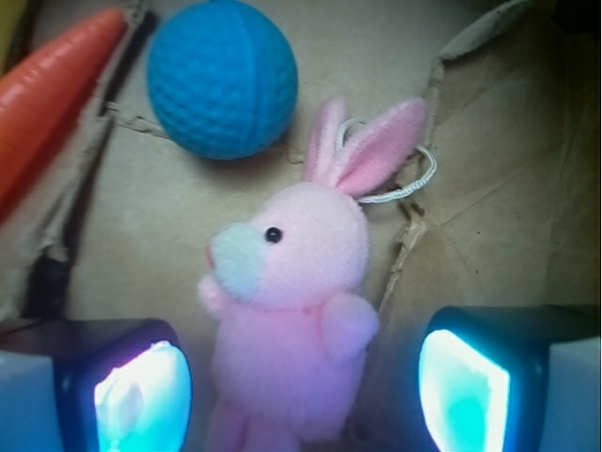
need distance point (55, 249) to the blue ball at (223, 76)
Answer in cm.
about 7.3 centimeters
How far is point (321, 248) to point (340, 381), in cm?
about 3.1 centimeters
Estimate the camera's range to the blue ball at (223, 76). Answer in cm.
about 7.0 centimeters
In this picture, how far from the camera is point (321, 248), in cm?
about 7.2 centimeters
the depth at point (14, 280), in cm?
about 7.9 centimeters
